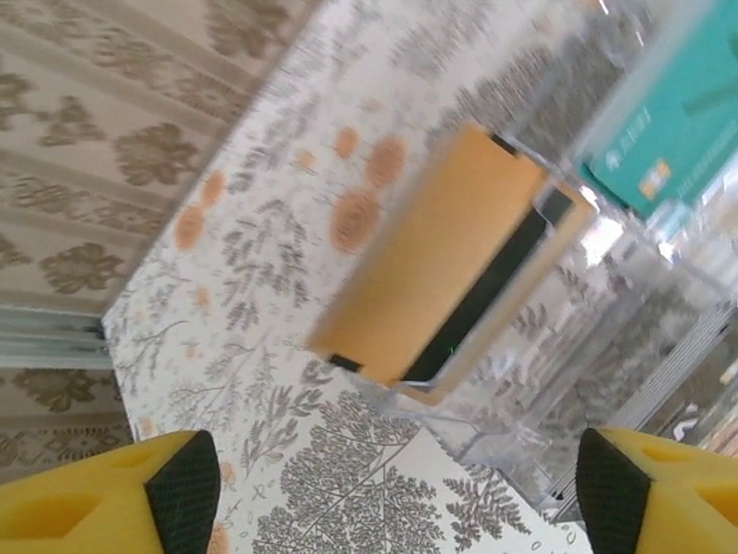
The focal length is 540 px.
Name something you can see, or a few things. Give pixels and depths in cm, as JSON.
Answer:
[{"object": "teal card", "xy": [713, 63], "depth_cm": 14.7}, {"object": "orange card", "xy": [423, 258], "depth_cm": 17.4}]

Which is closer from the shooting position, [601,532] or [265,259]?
[601,532]

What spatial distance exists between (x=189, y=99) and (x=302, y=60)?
0.108 m

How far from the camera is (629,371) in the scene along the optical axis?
0.227 m

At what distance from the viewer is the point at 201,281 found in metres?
0.431

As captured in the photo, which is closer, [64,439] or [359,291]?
[359,291]

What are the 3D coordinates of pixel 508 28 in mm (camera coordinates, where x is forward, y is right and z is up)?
(290, 77, 137)

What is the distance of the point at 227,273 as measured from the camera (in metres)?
0.411

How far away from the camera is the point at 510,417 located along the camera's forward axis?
0.843 ft

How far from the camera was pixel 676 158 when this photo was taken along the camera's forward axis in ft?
0.528

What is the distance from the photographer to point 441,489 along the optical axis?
0.899 feet

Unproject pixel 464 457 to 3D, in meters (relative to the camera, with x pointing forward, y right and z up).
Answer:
(0.268, 0.047, -0.089)

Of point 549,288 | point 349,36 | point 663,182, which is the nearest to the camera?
point 663,182

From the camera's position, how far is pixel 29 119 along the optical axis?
15.55 inches

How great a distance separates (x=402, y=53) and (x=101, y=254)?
350mm

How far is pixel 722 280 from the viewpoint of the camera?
8.23 inches

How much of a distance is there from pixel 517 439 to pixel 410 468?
0.063 meters
